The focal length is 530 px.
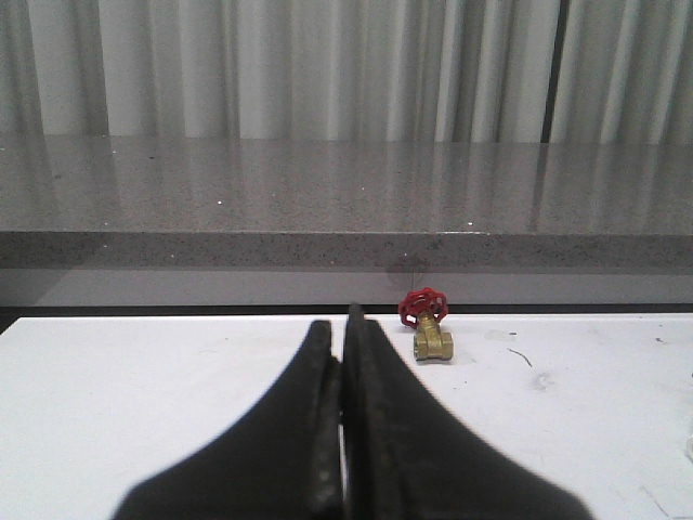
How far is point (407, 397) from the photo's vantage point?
8.7cm

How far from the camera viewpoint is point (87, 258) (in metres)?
0.56

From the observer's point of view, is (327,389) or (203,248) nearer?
(327,389)

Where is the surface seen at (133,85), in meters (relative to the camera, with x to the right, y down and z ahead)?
(-0.427, -0.301, 1.068)

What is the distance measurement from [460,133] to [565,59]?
0.27m

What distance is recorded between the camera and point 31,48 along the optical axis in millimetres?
1051

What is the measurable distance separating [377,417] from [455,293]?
1.747 feet

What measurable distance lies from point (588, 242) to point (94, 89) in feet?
3.22

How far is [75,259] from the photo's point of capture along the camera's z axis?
559 mm

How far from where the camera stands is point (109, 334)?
1.767 ft

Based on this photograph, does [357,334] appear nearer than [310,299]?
Yes

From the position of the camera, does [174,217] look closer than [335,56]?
Yes

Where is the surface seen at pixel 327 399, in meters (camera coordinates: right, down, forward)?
(-0.003, 0.029, 0.093)

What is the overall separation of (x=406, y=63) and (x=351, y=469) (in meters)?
1.05

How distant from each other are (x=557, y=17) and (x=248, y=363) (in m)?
0.99

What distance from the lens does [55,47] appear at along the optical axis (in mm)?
1039

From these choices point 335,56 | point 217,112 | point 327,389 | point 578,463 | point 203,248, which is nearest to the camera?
point 327,389

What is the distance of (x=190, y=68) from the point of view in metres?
1.06

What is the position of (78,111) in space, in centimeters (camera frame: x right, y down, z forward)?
(-54.7, -25.4, 108.9)

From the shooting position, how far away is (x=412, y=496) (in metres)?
0.06

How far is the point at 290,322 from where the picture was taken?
22.44 inches

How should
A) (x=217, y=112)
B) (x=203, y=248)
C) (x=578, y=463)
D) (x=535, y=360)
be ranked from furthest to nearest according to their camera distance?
(x=217, y=112) → (x=203, y=248) → (x=535, y=360) → (x=578, y=463)
